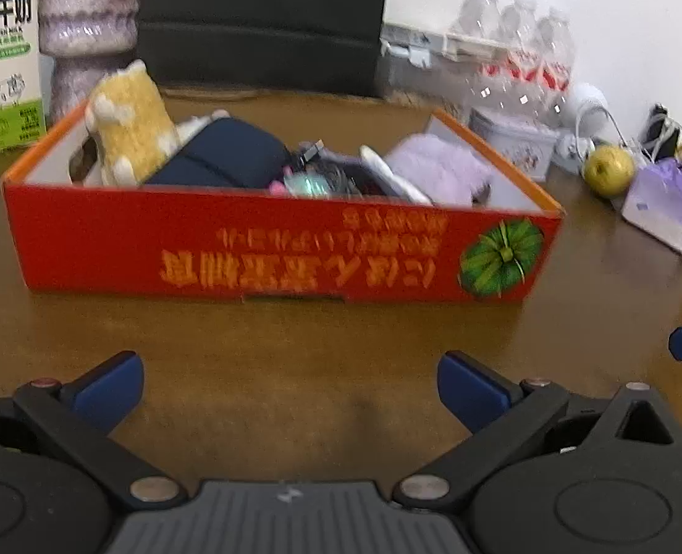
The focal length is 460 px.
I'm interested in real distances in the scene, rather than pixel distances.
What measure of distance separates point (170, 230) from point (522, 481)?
19.9 cm

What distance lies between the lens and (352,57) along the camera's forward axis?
43.8 centimetres

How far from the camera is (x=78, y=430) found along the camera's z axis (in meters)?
0.071

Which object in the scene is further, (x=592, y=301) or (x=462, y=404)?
(x=592, y=301)

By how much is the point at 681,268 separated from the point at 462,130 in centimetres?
29.5

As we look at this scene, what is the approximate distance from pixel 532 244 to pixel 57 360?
27.5 centimetres

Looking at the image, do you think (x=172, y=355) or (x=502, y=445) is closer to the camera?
(x=502, y=445)

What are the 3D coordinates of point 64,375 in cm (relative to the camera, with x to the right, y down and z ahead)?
(-12.9, 5.0, 18.7)

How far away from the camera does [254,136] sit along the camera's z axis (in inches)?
12.66

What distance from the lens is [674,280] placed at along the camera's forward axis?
379mm

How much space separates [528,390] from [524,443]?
2.9 centimetres

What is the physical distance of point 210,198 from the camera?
210mm

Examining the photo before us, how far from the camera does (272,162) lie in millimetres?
310

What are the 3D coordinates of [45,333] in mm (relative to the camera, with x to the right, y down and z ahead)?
(-153, 32, 204)

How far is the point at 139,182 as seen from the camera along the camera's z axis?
0.291 metres

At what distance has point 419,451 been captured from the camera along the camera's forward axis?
0.194 m

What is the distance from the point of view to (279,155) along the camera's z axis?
0.318m

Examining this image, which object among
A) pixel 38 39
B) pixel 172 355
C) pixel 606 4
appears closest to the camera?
pixel 172 355

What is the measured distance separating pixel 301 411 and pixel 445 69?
40.2cm

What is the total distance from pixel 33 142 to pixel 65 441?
1.524 feet

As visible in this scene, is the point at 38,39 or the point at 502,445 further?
the point at 38,39

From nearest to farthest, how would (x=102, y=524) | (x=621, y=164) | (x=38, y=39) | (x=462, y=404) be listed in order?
1. (x=102, y=524)
2. (x=462, y=404)
3. (x=38, y=39)
4. (x=621, y=164)

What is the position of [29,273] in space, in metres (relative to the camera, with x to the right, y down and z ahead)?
(-0.173, 0.001, 0.216)
